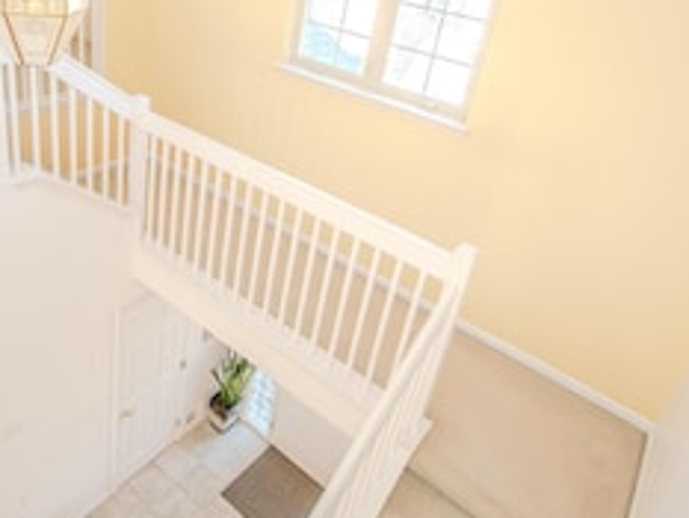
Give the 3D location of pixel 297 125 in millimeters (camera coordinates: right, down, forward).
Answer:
(-325, -796, 3443)

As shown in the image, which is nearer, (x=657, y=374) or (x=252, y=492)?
(x=657, y=374)

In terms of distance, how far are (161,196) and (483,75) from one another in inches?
70.3

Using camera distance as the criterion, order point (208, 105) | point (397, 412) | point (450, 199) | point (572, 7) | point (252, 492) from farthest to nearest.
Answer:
point (252, 492)
point (208, 105)
point (450, 199)
point (572, 7)
point (397, 412)

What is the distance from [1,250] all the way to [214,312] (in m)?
1.16

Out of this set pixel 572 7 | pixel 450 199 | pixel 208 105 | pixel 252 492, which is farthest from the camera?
pixel 252 492

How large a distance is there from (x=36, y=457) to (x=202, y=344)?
1529 mm

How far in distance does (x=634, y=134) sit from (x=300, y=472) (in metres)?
3.89

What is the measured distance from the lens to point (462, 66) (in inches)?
114

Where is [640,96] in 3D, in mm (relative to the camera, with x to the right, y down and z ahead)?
(1090, -662, 2501)

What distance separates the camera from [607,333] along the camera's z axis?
2934mm

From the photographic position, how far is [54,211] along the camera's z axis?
3.08 metres

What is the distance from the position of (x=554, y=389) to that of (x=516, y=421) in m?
0.35

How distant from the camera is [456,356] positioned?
3134 mm

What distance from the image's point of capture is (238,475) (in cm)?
516

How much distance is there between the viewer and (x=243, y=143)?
3687 millimetres

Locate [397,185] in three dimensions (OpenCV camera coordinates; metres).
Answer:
(0.22, -0.42, 3.24)

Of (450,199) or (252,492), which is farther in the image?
(252,492)

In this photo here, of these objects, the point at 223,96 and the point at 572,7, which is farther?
the point at 223,96

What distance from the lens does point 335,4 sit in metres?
3.12

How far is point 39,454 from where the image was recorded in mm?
3882

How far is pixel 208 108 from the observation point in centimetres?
376

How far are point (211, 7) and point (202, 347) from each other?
277 centimetres
